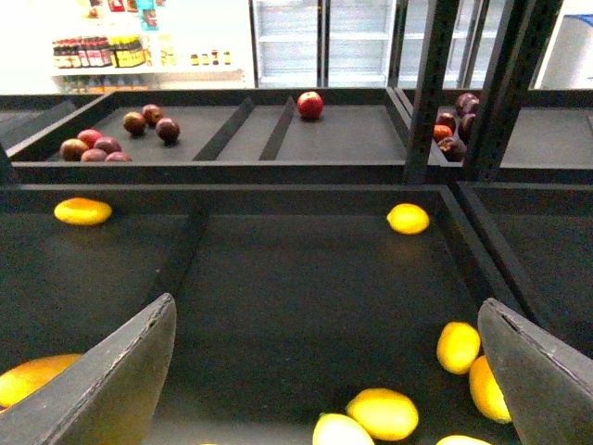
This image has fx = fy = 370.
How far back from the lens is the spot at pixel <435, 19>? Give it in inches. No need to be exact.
About 27 in.
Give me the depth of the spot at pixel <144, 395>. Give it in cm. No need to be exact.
Depth: 8 cm.
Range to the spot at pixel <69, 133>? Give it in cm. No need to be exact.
Its depth is about 129 cm.
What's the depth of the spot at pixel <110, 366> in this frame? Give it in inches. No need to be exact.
The spot at pixel <110, 366> sits about 3 in away.
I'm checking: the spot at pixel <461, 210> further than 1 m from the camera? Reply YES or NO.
NO
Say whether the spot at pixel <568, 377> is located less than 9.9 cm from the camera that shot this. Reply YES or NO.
YES
